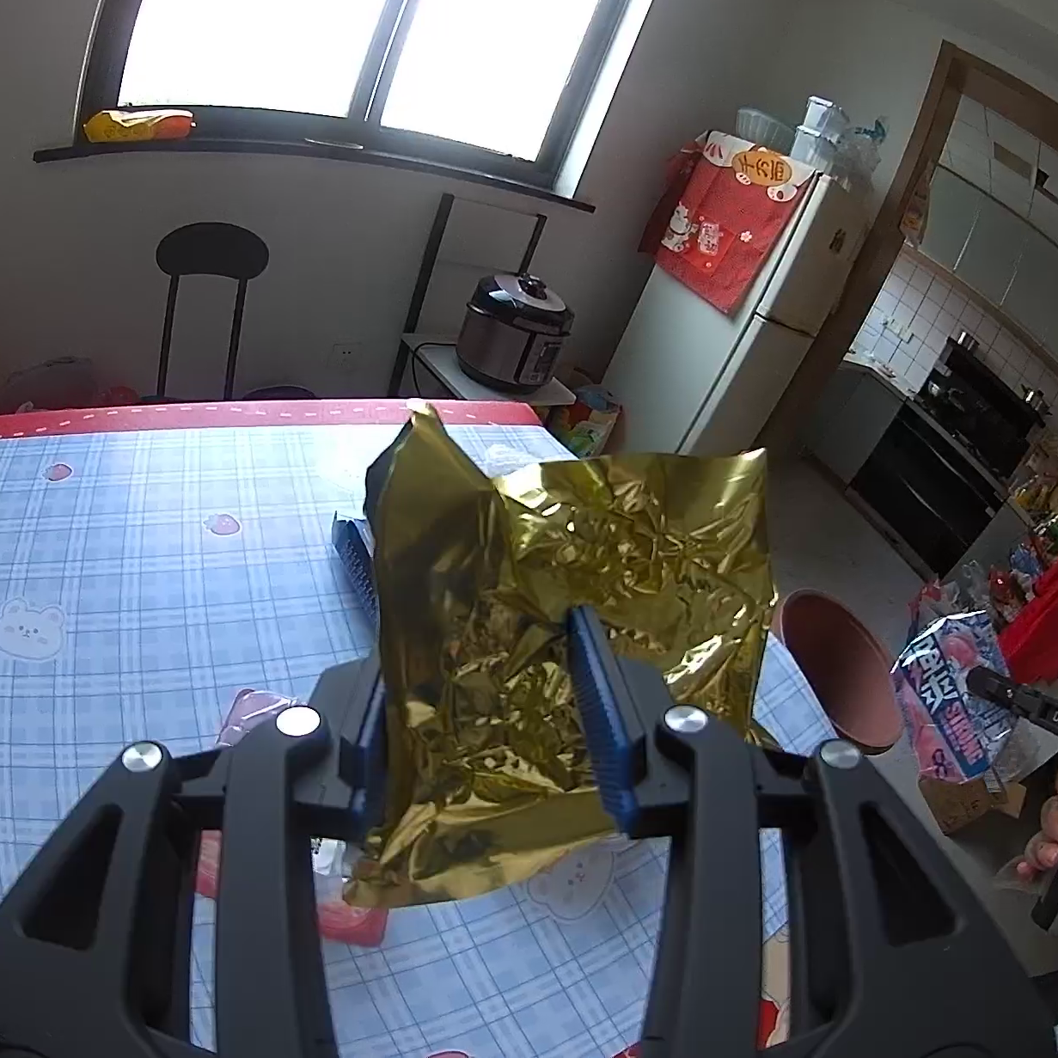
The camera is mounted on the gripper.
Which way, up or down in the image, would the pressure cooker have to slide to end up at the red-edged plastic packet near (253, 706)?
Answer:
down
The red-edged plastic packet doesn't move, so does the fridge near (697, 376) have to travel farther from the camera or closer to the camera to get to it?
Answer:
closer
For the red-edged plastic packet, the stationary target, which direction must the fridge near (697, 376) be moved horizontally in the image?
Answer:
left
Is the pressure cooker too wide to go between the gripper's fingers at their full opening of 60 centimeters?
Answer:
no
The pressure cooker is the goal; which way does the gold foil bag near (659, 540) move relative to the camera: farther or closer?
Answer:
farther
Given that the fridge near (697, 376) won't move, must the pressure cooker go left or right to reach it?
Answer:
right
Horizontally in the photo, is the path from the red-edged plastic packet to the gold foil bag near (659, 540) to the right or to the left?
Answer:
right
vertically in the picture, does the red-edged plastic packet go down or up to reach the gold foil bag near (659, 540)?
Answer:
up
